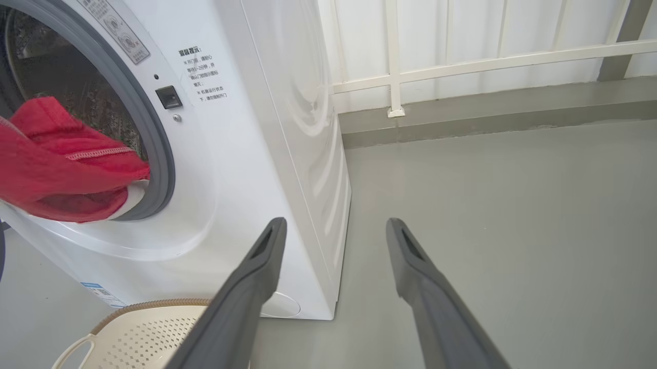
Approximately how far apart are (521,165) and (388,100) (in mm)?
576

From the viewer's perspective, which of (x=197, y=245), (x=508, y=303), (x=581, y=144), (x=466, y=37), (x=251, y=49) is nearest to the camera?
(x=251, y=49)

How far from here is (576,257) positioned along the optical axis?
49.0cm

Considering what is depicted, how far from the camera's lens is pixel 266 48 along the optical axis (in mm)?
270

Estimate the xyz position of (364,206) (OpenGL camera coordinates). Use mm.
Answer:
(113, -68, -765)

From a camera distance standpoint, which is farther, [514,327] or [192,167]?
[514,327]

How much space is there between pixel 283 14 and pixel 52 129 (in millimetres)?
294

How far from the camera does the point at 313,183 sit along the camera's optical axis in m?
0.410

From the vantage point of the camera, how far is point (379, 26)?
92.7 centimetres

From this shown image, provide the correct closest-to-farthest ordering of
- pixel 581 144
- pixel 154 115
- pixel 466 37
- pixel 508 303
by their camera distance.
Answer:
pixel 154 115 < pixel 508 303 < pixel 581 144 < pixel 466 37

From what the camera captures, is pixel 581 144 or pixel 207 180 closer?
pixel 207 180

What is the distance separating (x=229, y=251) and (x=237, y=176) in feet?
0.507

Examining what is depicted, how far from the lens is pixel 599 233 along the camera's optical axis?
1.695ft

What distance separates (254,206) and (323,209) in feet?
0.556

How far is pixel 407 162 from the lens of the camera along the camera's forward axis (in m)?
0.904

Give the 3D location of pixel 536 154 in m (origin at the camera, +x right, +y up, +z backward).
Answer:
(0.660, 0.094, -0.775)

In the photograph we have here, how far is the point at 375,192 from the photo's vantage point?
2.647 ft

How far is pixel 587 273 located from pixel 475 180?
34.6cm

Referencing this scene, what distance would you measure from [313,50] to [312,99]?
0.102 m

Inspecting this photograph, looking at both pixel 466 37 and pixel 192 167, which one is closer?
pixel 192 167

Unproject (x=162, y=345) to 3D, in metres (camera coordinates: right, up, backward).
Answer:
(-0.340, -0.332, -0.501)

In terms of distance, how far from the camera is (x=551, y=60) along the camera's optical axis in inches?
34.88

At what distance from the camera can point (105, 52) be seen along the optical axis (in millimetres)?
242
